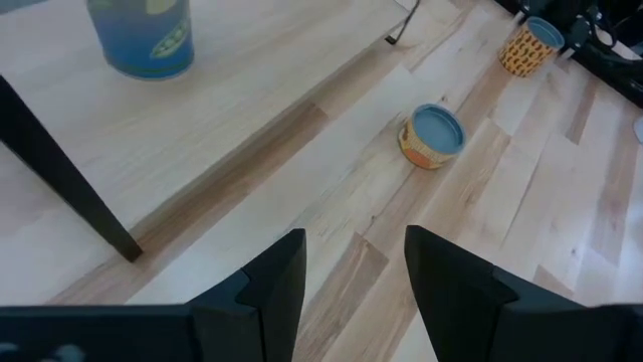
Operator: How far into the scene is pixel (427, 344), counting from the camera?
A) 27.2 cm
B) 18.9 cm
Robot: A) 27.2 cm
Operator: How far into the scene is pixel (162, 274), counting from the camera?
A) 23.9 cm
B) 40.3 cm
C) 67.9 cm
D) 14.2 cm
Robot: A) 23.9 cm
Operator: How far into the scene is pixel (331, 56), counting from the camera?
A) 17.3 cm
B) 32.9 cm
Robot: B) 32.9 cm
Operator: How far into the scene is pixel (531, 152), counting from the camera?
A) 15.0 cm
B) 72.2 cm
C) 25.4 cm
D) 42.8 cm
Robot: D) 42.8 cm
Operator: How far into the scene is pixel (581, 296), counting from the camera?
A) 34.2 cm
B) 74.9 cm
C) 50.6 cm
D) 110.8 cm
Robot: A) 34.2 cm
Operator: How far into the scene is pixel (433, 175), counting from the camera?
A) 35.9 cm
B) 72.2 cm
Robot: A) 35.9 cm
